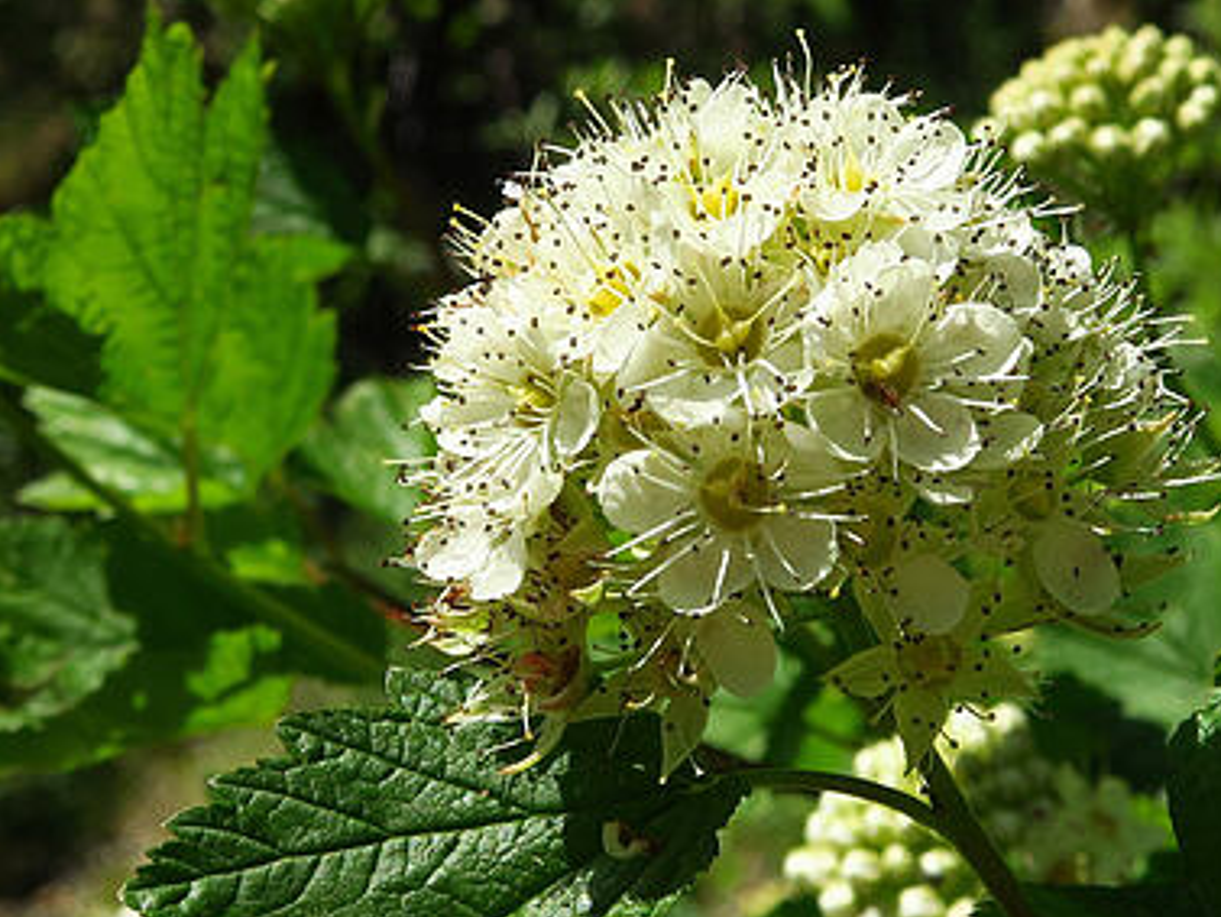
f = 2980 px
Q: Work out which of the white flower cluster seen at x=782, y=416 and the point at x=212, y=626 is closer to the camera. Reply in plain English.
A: The closer one is the white flower cluster seen at x=782, y=416.
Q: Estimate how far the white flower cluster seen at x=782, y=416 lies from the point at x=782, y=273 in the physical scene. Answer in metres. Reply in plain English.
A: Roughly 0.009 metres in a straight line.
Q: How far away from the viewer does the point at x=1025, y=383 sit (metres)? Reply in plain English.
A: The depth is 0.177 metres.
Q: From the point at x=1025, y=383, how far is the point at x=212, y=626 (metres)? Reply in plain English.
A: About 0.101 metres, straight-line.
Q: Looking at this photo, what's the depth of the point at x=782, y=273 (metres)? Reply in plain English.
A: Looks like 0.176 metres.
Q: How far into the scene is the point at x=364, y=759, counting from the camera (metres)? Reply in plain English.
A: Estimated at 0.181 metres.
